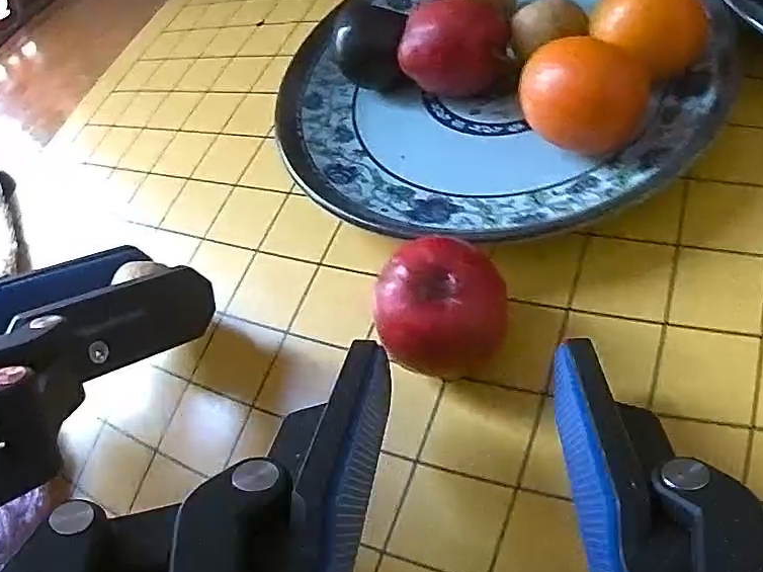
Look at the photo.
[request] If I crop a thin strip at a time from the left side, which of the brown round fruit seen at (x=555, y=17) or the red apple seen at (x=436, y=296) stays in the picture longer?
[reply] the brown round fruit
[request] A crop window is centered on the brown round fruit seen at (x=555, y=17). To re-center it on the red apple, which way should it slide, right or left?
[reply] left
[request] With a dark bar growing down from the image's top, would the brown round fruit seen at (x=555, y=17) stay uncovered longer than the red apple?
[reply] no
